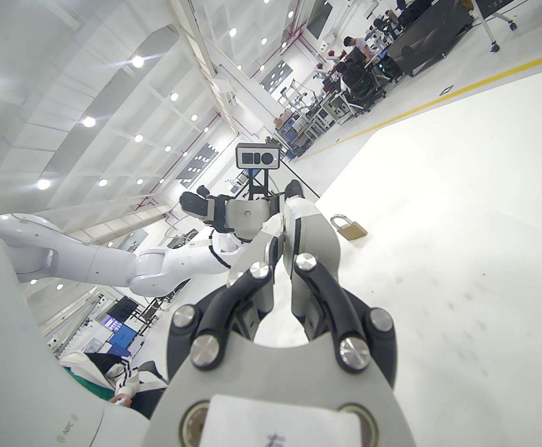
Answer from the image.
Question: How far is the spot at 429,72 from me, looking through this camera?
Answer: 2.81 metres.

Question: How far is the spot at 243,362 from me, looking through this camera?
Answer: 0.06 metres.

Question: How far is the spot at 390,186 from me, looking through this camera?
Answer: 0.40 metres.

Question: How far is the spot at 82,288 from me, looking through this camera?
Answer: 4.63 metres.

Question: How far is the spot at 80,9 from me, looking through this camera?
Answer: 1.90 metres.

